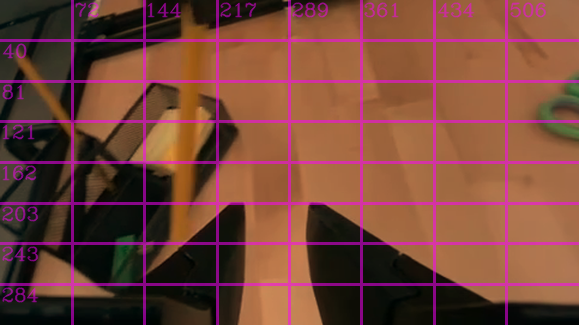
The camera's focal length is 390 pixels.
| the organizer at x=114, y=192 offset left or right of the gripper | Left 14.0 centimetres. |
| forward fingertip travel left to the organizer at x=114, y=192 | 25.9 centimetres. |
